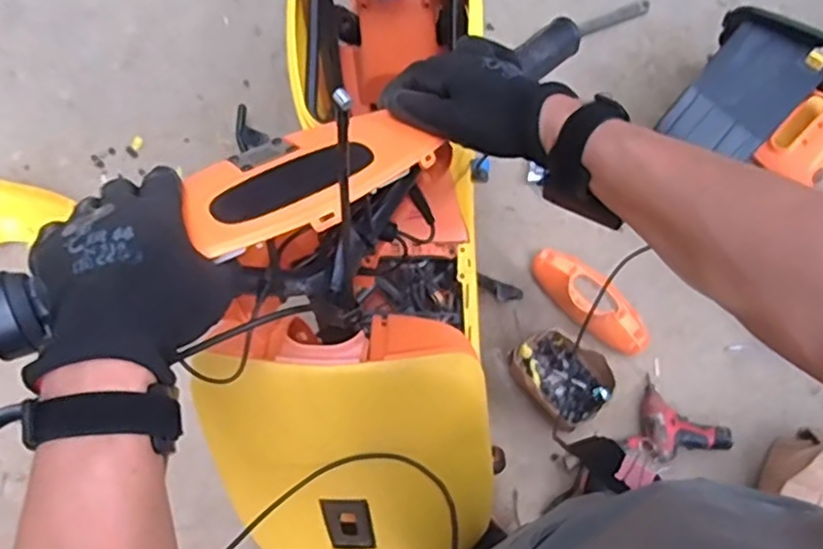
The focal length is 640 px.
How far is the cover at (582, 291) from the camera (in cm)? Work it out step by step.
Endpoints: (537, 252), (645, 350)
Real span: about 31.6 cm
Span in pixels = sqrt((645 - 537)^2 + (350 - 252)^2) = 146 px
Distance from the camera = focal length * real span / span in pixels = 640 * 31.6 / 146 = 138.5 cm
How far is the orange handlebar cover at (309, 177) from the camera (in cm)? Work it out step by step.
Endpoints: (189, 239), (440, 141)
Real span: about 19.1 cm
Span in pixels = sqrt((440 - 189)^2 + (239 - 141)^2) = 269 px
Distance from the camera = focal length * real span / span in pixels = 640 * 19.1 / 269 = 45.4 cm
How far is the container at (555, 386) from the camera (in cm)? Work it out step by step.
Endpoints: (528, 337), (595, 416)
Real span: about 22.5 cm
Span in pixels = sqrt((595 - 528)^2 + (416 - 337)^2) = 104 px
Distance from the camera = focal length * real span / span in pixels = 640 * 22.5 / 104 = 138.5 cm
